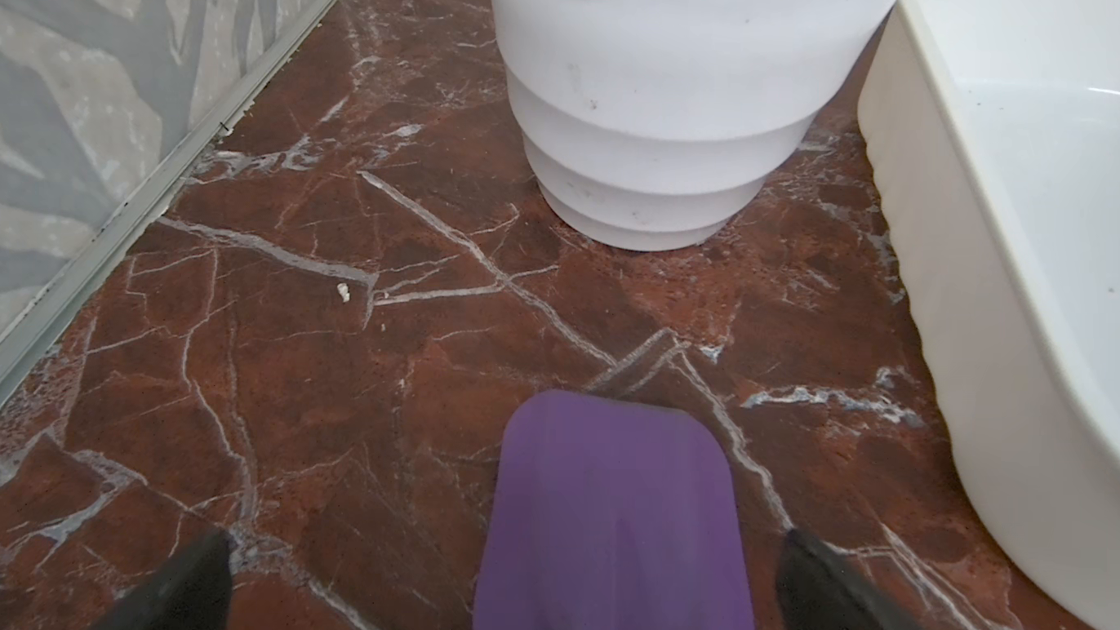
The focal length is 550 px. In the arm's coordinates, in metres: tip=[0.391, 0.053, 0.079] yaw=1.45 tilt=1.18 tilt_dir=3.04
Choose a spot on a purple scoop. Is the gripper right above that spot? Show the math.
Purple scoop: at (611, 609)
Spot straight below the gripper: (508, 622)
Gap right in the image ≈ 0.025 m
Gap up in the image ≈ 0.002 m
Image right, in the arm's axes = (cos(yaw), sin(yaw)) = (cos(1.45), sin(1.45)) = (0.121, 0.993)
Image up, in the arm's axes = (-sin(yaw), cos(yaw)) = (-0.993, 0.121)
Move = gap right × image right + gap up × image up = 0.025 × (0.121, 0.993) + 0.002 × (-0.993, 0.121) = (0.001, 0.025) m
New position = tip + move = (0.391, 0.053) + (0.001, 0.025) = (0.392, 0.078) m
Distance to move = √(0.001² + 0.025²) = 0.025 m
Lined up (within 0.02 m)? 0.025 ≥ 0.02, so no
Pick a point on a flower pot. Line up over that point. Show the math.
Flower pot: at (677, 68)
Spot straight below the gripper: (508, 622)
Gap right in the image ≈ 0.047 m
Gap up in the image ≈ 0.099 m
Image right, in the arm's axes = (cos(yaw), sin(yaw)) = (cos(1.45), sin(1.45)) = (0.121, 0.993)
Image up, in the arm's axes = (-sin(yaw), cos(yaw)) = (-0.993, 0.121)
Move = gap right × image right + gap up × image up = 0.047 × (0.121, 0.993) + 0.099 × (-0.993, 0.121) = (-0.093, 0.059) m
New position = tip + move = (0.391, 0.053) + (-0.093, 0.059) = (0.298, 0.112) m
Distance to move = √((-0.093)² + 0.059²) = 0.110 m
Lined up before moving (within 0.02 m)? 0.110 ≥ 0.02, so no
